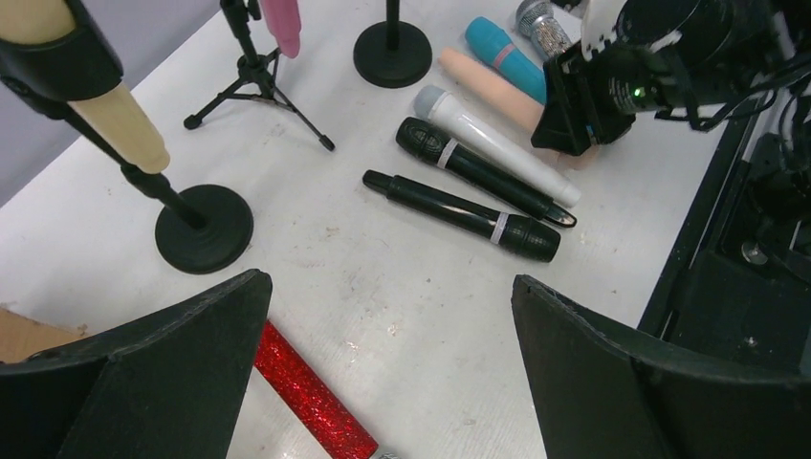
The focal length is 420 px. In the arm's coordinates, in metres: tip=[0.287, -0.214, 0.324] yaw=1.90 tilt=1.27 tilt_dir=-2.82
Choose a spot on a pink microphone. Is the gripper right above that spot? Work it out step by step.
Pink microphone: at (285, 21)
Where the gripper would land: (397, 361)
Error right in the image ≈ -0.103 m
Error up in the image ≈ 0.278 m
Image right, in the arm's axes = (cos(yaw), sin(yaw)) = (cos(1.90), sin(1.90)) = (-0.323, 0.946)
Image up, in the arm's axes = (-sin(yaw), cos(yaw)) = (-0.946, -0.323)
Move = error right × image right + error up × image up = -0.103 × (-0.323, 0.946) + 0.278 × (-0.946, -0.323) = (-0.230, -0.187) m
Target = tip + move = (0.287, -0.214) + (-0.230, -0.187) = (0.057, -0.401) m
Distance to move = √((-0.230)² + (-0.187)²) = 0.296 m
Lined up (within 0.02 m)? 0.296 ≥ 0.02, so no
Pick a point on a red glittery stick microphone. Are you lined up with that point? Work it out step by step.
Red glittery stick microphone: at (330, 423)
Where the gripper would land: (397, 361)
Error right in the image ≈ -0.061 m
Error up in the image ≈ -0.061 m
Image right, in the arm's axes = (cos(yaw), sin(yaw)) = (cos(1.90), sin(1.90)) = (-0.323, 0.946)
Image up, in the arm's axes = (-sin(yaw), cos(yaw)) = (-0.946, -0.323)
Move = error right × image right + error up × image up = -0.061 × (-0.323, 0.946) + (-0.061) × (-0.946, -0.323) = (0.077, -0.038) m
Target = tip + move = (0.287, -0.214) + (0.077, -0.038) = (0.364, -0.252) m
Distance to move = √(0.077² + (-0.038)²) = 0.086 m
Lined up (within 0.02 m)? 0.086 ≥ 0.02, so no
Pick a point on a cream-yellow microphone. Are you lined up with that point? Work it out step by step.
Cream-yellow microphone: at (37, 21)
Where the gripper would land: (397, 361)
Error right in the image ≈ -0.166 m
Error up in the image ≈ 0.123 m
Image right, in the arm's axes = (cos(yaw), sin(yaw)) = (cos(1.90), sin(1.90)) = (-0.323, 0.946)
Image up, in the arm's axes = (-sin(yaw), cos(yaw)) = (-0.946, -0.323)
Move = error right × image right + error up × image up = -0.166 × (-0.323, 0.946) + 0.123 × (-0.946, -0.323) = (-0.063, -0.197) m
Target = tip + move = (0.287, -0.214) + (-0.063, -0.197) = (0.224, -0.411) m
Distance to move = √((-0.063)² + (-0.197)²) = 0.207 m
Lined up (within 0.02 m)? 0.207 ≥ 0.02, so no
